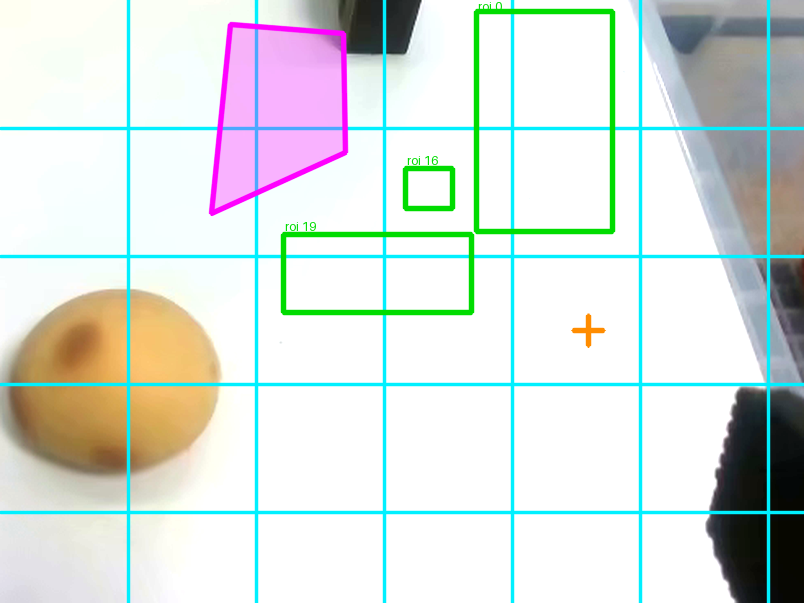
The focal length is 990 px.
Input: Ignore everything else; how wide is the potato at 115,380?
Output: 3.0 inches
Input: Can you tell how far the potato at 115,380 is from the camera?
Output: 13.5 inches
